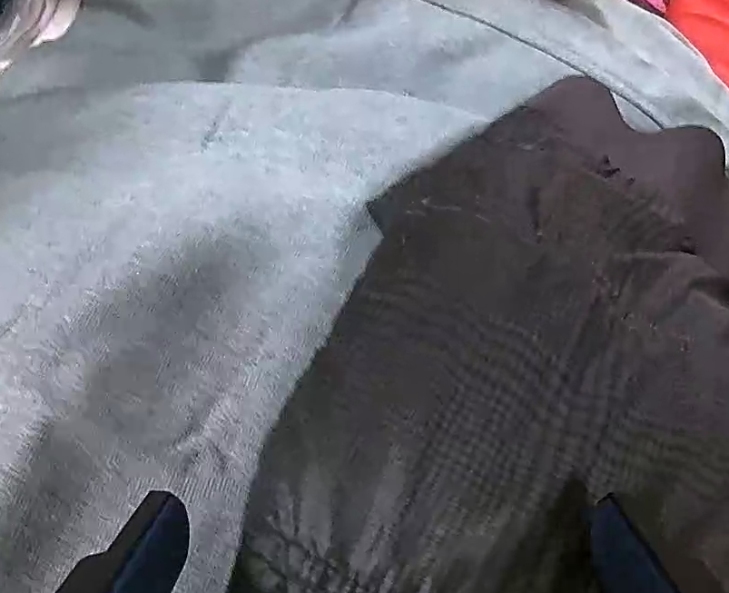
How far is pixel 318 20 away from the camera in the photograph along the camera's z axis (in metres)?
0.308

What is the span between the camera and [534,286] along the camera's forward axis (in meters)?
0.155

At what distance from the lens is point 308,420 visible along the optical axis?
0.418ft

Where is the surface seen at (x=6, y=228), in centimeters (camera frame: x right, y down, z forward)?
(-15.2, -3.2, 20.1)

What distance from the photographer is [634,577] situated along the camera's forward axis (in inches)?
3.38

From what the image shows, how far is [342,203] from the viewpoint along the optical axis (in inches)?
9.50

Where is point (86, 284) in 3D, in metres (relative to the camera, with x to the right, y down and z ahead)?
(-0.103, -0.006, 0.189)

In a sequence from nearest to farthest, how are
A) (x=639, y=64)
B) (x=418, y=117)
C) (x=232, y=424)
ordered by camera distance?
(x=232, y=424) → (x=418, y=117) → (x=639, y=64)

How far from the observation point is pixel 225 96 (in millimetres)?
260

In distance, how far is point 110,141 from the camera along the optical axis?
24.2 centimetres

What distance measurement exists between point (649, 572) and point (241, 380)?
13.6 cm

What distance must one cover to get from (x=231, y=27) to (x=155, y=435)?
26.1 centimetres

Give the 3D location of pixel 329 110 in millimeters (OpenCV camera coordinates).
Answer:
(-18, -94, 270)

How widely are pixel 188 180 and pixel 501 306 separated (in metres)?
0.152

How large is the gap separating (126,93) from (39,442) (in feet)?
0.617

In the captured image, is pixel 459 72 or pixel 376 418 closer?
pixel 376 418

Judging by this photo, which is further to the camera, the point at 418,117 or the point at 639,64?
the point at 639,64

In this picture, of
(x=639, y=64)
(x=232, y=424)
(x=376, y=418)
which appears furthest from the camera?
(x=639, y=64)

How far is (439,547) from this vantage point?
0.107m

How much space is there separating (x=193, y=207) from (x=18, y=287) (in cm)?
7.9

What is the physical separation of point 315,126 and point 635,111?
209 millimetres

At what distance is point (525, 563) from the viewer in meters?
0.107

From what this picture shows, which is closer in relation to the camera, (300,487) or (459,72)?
(300,487)
